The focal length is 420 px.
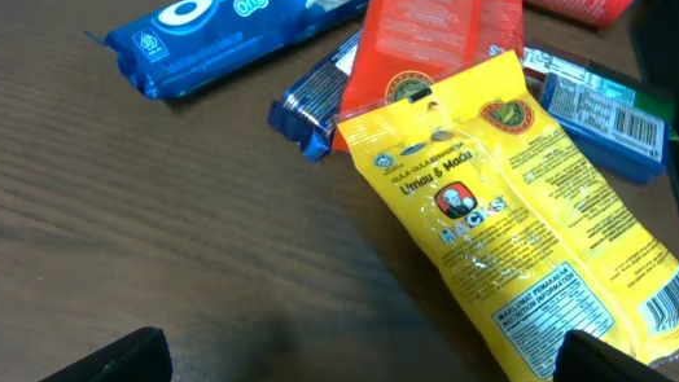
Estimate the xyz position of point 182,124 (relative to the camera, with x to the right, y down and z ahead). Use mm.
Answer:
(-83, -35, 226)

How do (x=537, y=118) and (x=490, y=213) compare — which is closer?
(x=490, y=213)

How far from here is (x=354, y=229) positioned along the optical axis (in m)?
0.205

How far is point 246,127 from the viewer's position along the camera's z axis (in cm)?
23.0

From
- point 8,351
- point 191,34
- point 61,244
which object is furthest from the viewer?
point 191,34

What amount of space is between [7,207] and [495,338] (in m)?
0.220

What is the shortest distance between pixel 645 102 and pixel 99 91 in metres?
0.313

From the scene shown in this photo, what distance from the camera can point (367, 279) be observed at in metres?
0.193

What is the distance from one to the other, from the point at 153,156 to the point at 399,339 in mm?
149

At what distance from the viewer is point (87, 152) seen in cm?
21.2

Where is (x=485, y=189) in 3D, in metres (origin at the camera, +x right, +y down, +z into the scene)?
(0.065, -0.001, 0.185)

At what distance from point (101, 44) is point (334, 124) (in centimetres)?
14.8

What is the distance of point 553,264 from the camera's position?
172 mm

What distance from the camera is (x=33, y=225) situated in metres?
0.191

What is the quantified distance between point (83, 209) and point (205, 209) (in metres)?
0.054

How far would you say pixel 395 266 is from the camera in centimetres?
19.8

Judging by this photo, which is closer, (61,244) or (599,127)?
(61,244)

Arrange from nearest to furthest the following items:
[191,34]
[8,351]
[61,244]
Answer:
[8,351] → [61,244] → [191,34]

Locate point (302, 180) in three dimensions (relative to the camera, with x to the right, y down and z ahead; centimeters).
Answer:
(-1.9, -0.5, 21.6)

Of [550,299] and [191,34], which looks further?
[191,34]

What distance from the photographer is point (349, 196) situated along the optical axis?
0.215m

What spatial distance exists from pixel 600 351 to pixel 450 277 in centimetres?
10.0

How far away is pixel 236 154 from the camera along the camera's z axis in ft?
0.723
